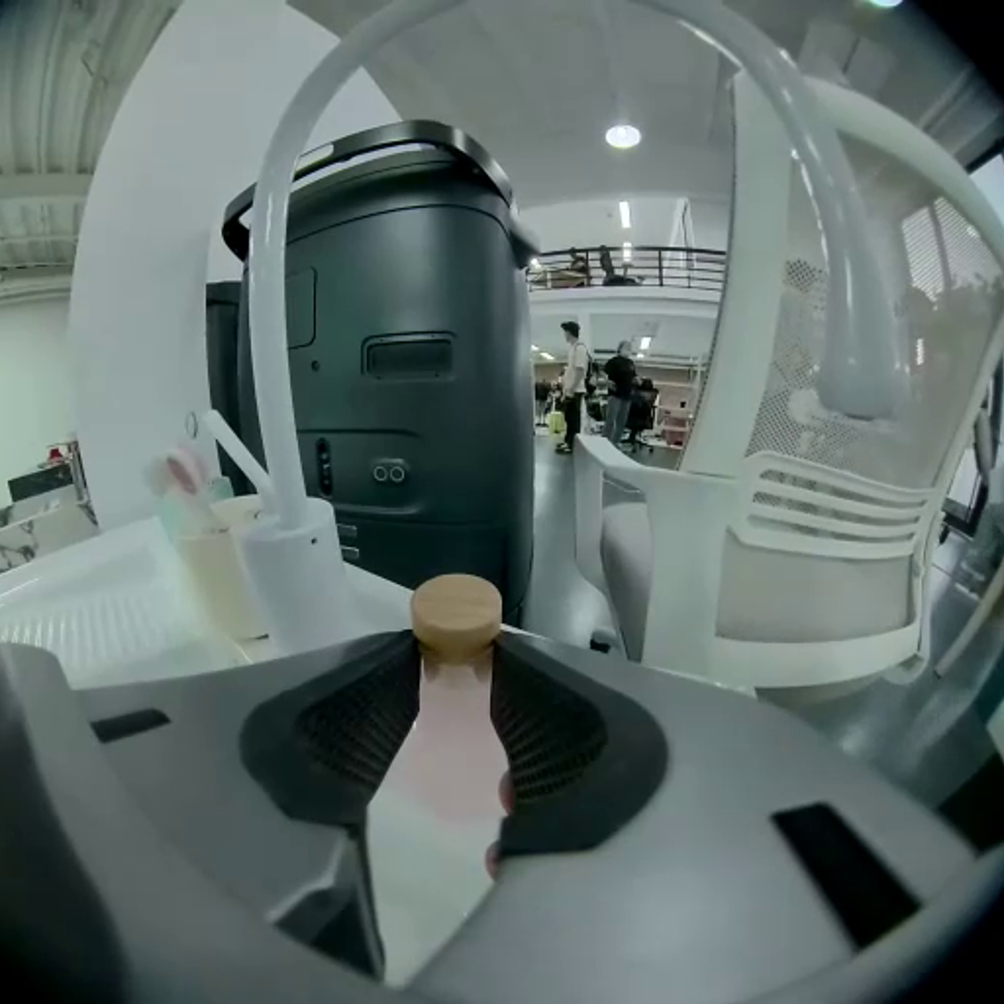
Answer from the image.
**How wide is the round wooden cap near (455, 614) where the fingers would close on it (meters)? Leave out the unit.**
0.032

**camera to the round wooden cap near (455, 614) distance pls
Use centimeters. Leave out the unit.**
10.1

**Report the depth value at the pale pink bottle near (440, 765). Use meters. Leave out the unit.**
0.107

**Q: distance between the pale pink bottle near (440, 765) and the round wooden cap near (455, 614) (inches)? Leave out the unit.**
3.2

